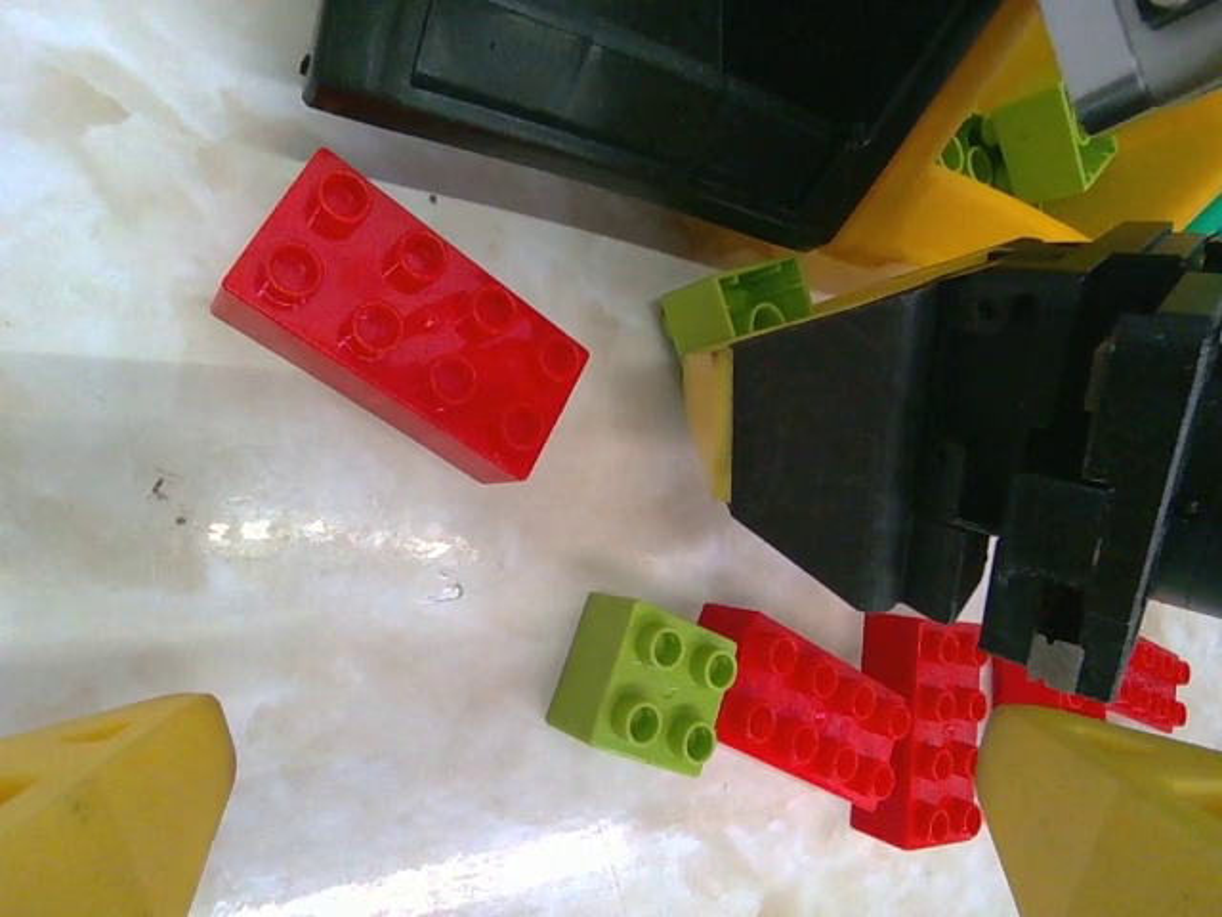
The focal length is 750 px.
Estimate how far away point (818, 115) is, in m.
0.159
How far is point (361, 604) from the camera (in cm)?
14.8
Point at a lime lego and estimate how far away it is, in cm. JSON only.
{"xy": [646, 682], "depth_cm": 16.1}
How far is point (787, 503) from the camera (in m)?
0.144
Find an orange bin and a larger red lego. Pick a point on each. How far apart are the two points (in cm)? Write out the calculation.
Orange bin: at (917, 201), depth ≈ 17.4 cm
Larger red lego: at (401, 316), depth ≈ 13.6 cm
Offset in the image plane ≈ 11.5 cm
Depth offset = 17.4 − 13.6 = 3.8 cm
Distance = √(offset in the image plane² + depth offset²) = √(11.5² + 3.8²) = 12.1 cm
